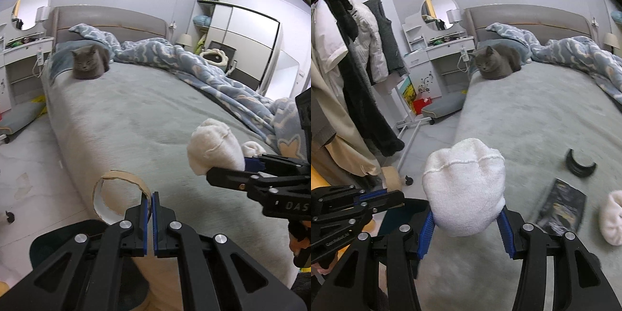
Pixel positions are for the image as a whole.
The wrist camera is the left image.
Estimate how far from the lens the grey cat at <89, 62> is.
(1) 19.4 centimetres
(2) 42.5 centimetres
(2) 42.5 centimetres
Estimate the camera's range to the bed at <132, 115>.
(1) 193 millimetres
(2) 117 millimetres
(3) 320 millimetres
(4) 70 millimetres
(3) 320 millimetres
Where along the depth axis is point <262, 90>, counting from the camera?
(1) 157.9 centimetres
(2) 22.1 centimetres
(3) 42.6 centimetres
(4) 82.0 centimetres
(1) 157.9 centimetres
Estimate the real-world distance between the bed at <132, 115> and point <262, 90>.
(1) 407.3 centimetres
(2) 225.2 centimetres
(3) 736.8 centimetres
(2) 225.2 centimetres
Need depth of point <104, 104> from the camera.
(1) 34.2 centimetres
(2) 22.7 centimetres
(1) 34.2 centimetres
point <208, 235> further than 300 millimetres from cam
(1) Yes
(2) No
(2) No
